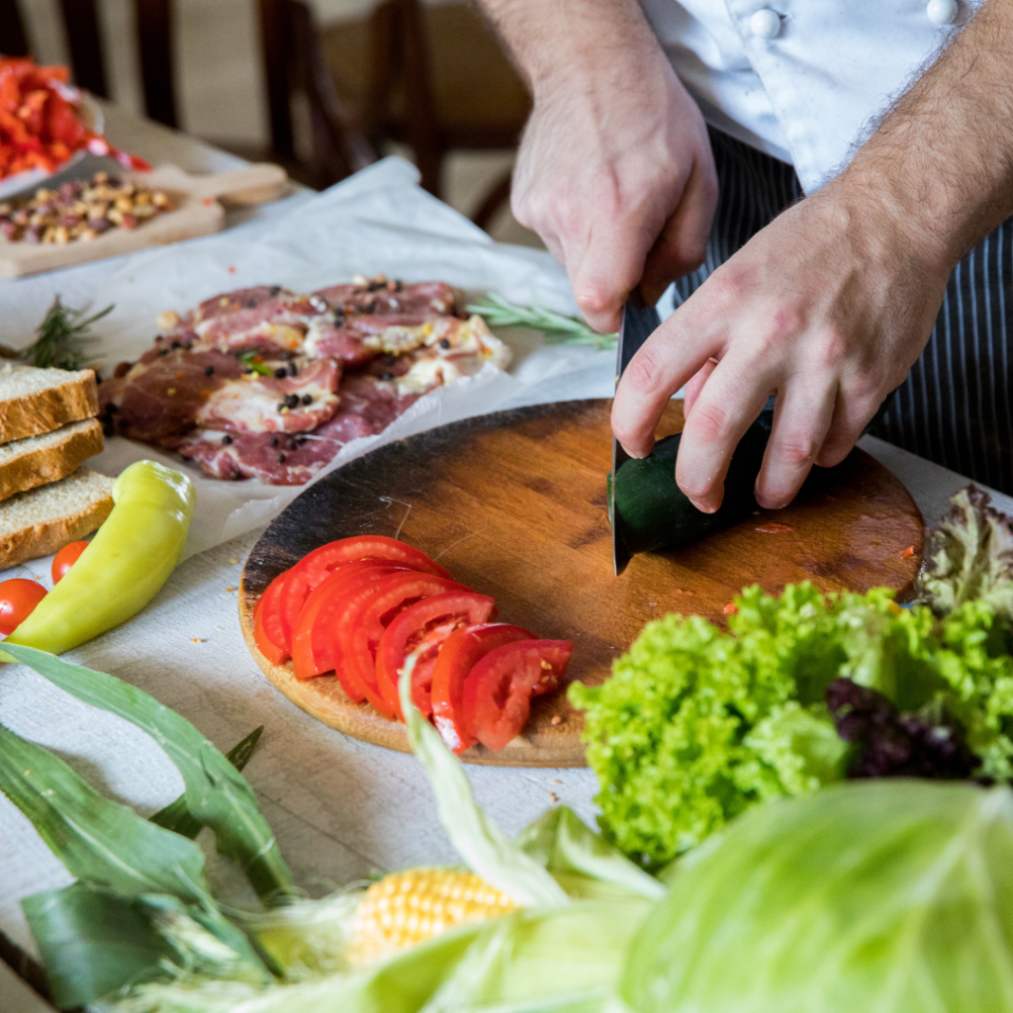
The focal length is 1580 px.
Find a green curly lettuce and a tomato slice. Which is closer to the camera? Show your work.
Green curly lettuce: at (711, 722), depth: about 62.9 cm
Tomato slice: at (339, 559), depth: about 81.7 cm
Compare the depths: 62.9 < 81.7
Closer: green curly lettuce
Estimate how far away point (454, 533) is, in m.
0.892
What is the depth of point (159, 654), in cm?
82.7
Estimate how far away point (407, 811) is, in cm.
73.1
